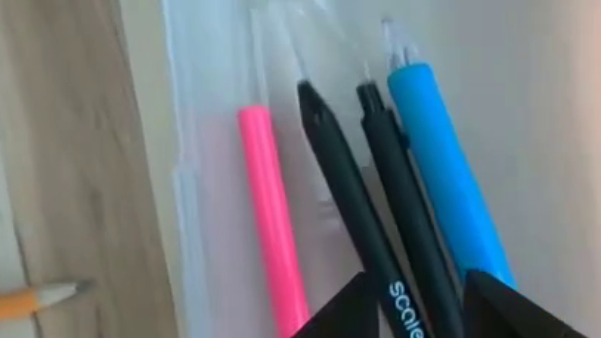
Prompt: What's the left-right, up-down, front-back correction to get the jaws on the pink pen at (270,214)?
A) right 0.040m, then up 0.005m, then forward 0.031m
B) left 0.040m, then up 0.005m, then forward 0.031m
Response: B

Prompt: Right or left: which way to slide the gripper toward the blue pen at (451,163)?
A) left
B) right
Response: B

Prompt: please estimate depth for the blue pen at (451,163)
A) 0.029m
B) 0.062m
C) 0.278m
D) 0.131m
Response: D

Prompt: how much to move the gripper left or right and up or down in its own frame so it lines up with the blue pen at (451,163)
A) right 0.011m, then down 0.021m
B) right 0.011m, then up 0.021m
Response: B

